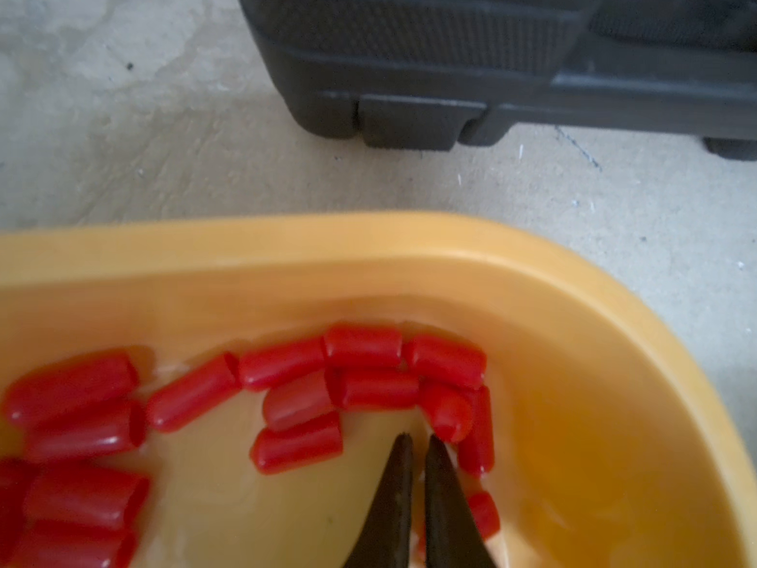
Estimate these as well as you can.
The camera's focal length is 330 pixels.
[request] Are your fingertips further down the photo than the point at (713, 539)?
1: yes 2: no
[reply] 2
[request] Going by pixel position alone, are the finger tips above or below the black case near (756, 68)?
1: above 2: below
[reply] 2
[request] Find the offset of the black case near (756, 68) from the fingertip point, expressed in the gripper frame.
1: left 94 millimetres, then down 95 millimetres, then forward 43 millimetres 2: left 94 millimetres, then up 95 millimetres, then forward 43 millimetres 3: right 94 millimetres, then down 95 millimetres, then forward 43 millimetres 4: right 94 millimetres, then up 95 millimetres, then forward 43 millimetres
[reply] 4
